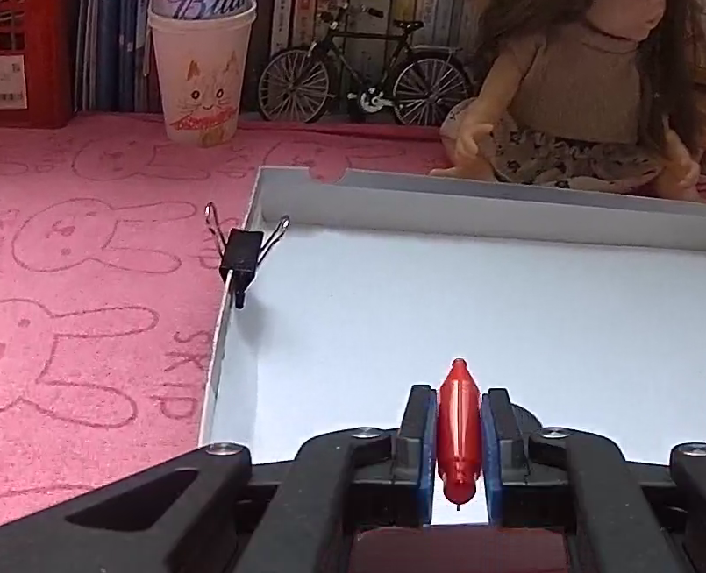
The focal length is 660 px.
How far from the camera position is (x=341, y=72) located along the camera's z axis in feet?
1.640

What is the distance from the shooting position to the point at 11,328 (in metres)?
0.276

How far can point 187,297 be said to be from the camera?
1.022 feet

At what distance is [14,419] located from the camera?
234 millimetres

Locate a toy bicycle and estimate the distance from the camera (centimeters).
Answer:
(367, 71), 50.6 centimeters

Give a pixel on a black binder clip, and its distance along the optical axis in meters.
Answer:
[244, 255], 0.279 meters

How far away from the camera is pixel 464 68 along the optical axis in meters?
0.499

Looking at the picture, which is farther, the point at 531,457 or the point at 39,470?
the point at 39,470

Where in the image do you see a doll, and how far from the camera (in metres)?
[590,71], 0.411 metres

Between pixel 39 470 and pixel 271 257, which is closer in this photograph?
pixel 39 470

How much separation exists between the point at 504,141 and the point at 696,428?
0.250 meters

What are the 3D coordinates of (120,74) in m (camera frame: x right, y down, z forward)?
(-0.192, -0.166, 0.486)

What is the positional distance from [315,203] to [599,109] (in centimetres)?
21.4

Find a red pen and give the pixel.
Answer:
(460, 435)

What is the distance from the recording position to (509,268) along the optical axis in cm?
35.2

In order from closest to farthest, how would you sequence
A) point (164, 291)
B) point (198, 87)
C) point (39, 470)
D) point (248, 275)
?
point (39, 470) → point (248, 275) → point (164, 291) → point (198, 87)

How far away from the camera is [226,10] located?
15.78 inches

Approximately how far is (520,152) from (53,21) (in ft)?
1.202

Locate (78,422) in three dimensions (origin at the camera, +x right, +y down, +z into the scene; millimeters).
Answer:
(-109, 54, 238)

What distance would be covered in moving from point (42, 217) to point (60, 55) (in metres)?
0.175

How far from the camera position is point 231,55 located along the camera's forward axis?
0.423m
